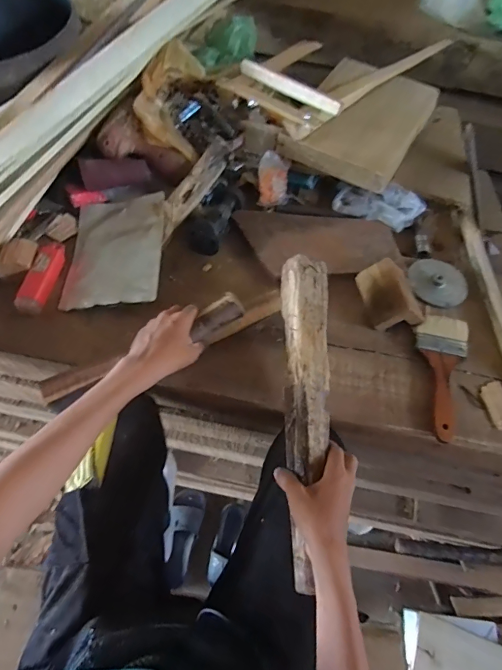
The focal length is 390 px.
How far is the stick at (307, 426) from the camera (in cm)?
44.9
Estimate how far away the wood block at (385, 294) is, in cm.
56.8
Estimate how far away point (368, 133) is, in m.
0.664
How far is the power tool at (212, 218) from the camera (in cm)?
63.2
